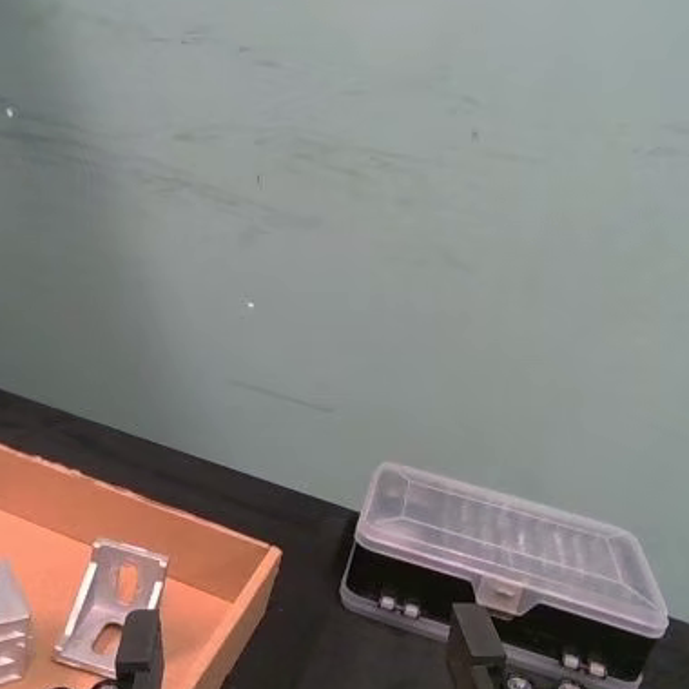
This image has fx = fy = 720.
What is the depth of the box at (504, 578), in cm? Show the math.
True size ≈ 15.3 cm
Opposite edges: (356, 534), (665, 626)
Size in the image = sqrt((665 - 356)^2 + (626 - 534)^2) = 322 px
Distance = focal length * true size / size in the image = 720 * 15.3 / 322 = 34.2 cm
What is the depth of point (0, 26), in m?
0.75
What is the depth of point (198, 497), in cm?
45.8
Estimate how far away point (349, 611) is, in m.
0.38
